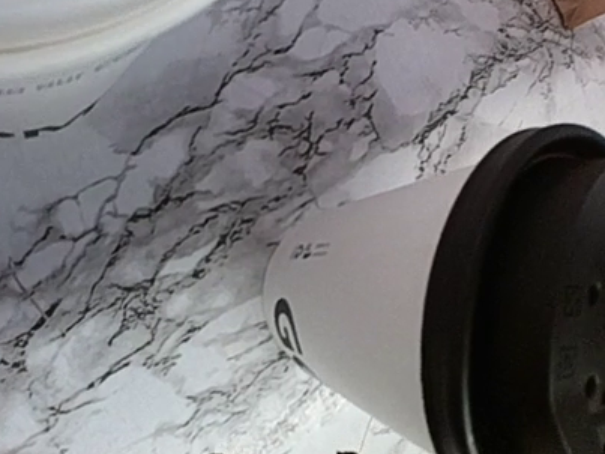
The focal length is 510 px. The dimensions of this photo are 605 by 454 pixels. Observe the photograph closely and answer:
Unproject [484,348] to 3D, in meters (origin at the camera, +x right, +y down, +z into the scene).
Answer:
(0.031, 0.021, 0.083)

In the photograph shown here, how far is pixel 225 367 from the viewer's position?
0.572ft

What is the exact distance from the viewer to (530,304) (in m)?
0.08

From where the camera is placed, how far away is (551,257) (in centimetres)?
7.8

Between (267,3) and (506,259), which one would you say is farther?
(267,3)

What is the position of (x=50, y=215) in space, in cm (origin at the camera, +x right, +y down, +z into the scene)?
(-8.0, -0.3, 14.8)

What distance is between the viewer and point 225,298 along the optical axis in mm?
175

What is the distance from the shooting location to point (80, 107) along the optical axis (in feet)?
0.41

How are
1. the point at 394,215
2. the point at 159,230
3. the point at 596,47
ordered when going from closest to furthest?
1. the point at 394,215
2. the point at 159,230
3. the point at 596,47

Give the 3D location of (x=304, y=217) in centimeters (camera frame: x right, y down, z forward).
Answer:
(0.1, -0.4, 19.1)

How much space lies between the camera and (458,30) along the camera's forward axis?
0.24m

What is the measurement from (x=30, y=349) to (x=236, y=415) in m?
0.08

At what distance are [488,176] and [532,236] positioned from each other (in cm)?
1.4

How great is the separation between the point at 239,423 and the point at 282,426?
0.059ft

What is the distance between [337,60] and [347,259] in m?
0.11

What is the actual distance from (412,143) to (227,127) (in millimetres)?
85

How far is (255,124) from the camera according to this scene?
0.598ft

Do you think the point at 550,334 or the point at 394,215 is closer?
the point at 550,334

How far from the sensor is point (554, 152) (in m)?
0.10

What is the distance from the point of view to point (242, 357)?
0.582 feet

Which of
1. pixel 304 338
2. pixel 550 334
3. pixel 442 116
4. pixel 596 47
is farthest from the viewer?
pixel 596 47

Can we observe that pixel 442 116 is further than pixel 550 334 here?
Yes

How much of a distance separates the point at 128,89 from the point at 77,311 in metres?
0.08
